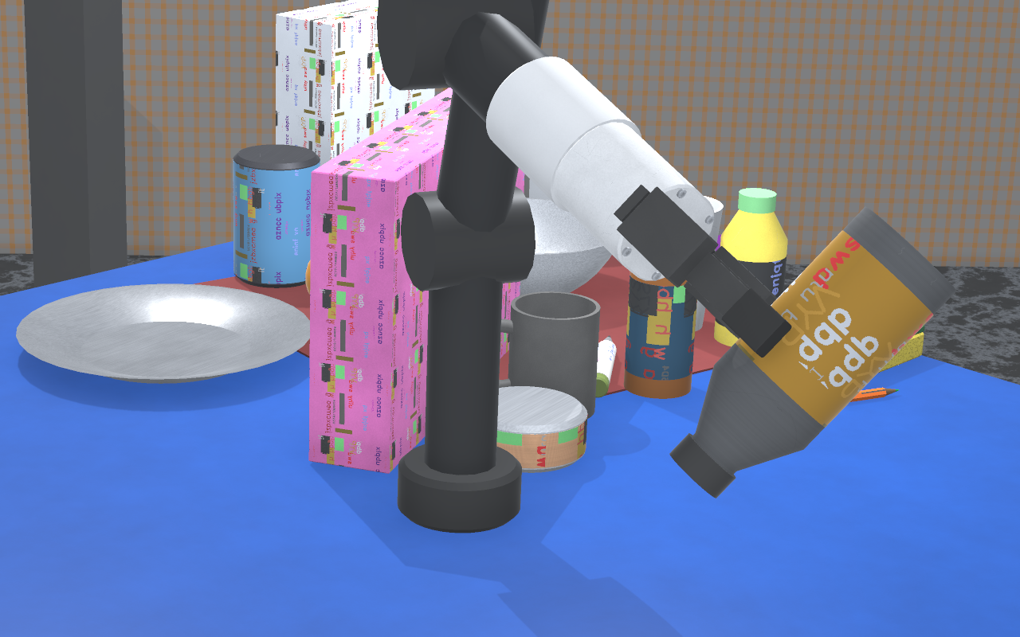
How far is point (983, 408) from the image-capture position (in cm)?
164.2

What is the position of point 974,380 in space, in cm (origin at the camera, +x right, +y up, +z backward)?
(36.5, -4.9, -170.2)

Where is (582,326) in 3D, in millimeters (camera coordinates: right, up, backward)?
(52, -6, -1556)

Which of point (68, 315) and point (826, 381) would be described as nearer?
point (826, 381)

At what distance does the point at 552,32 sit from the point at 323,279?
3576mm

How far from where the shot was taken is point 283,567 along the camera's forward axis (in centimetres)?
133.3

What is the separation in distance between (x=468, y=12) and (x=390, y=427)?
1.347 feet

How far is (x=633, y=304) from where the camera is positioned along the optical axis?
5.320 ft

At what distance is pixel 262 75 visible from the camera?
494.1cm

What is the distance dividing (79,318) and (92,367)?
10.3 cm

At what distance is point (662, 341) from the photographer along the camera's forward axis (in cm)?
161.7

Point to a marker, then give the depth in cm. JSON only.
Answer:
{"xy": [605, 365], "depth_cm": 165.1}

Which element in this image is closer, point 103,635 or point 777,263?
point 103,635

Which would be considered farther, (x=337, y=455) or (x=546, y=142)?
(x=337, y=455)

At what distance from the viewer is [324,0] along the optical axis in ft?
16.065

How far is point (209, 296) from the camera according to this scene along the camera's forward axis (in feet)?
5.837

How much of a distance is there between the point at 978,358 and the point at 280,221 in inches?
118.11

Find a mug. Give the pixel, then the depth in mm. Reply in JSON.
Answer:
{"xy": [554, 344], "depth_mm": 1554}

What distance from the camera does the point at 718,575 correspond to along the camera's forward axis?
4.414ft
